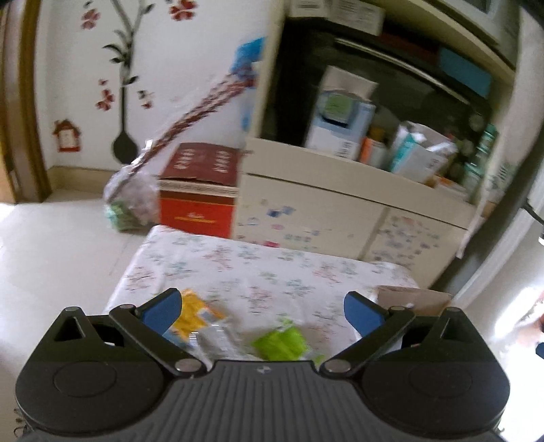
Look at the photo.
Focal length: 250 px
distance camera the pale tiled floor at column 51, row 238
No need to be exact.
0.72 meters

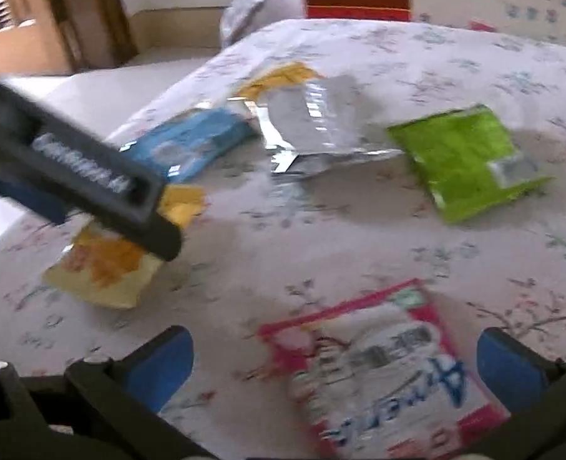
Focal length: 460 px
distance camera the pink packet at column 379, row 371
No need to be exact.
0.17 meters

